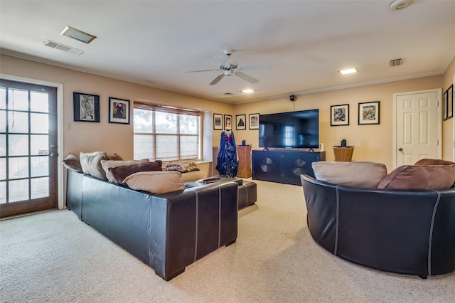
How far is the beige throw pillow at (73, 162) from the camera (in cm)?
313.8
